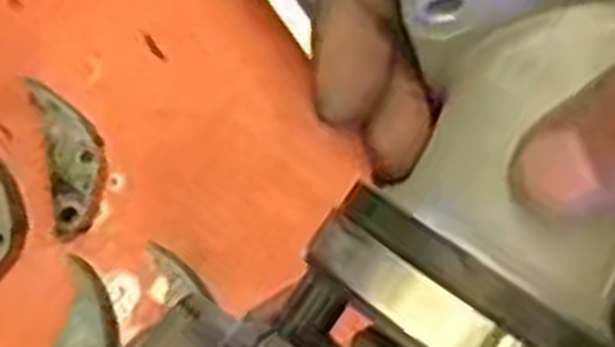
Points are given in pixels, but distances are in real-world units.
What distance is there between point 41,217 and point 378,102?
435 millimetres

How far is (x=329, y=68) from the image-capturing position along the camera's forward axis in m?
0.198

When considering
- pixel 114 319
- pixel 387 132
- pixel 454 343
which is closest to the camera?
pixel 454 343

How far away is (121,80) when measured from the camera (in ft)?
2.091

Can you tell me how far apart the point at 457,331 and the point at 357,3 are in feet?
0.194

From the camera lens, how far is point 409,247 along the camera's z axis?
18.6 cm

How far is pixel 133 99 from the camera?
634 millimetres

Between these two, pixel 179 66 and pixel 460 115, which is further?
pixel 179 66

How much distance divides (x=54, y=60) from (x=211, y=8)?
0.312 feet

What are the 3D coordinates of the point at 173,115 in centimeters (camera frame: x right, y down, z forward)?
(-7.5, -3.2, 63.0)

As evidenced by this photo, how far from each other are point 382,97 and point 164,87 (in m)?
0.446

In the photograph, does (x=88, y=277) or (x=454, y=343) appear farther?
(x=88, y=277)

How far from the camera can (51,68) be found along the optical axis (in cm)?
63.8

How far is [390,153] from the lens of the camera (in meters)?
0.204

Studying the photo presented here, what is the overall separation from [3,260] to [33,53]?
0.412ft

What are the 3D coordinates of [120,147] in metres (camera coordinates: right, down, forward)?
(-0.105, -0.015, 0.626)

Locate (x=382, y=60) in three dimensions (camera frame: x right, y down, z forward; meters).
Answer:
(0.013, -0.020, 0.199)

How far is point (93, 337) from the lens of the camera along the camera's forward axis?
1.921ft

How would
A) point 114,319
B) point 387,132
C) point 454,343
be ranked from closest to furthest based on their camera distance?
point 454,343 < point 387,132 < point 114,319

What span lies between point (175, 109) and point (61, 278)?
11.4 centimetres

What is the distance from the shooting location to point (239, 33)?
2.097ft

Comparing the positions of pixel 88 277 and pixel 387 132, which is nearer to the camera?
pixel 387 132

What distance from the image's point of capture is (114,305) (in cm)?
59.6
